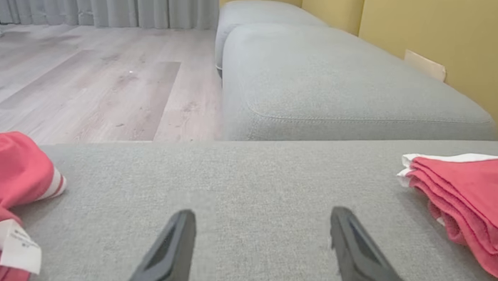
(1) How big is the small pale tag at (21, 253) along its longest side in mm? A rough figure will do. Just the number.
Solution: 36
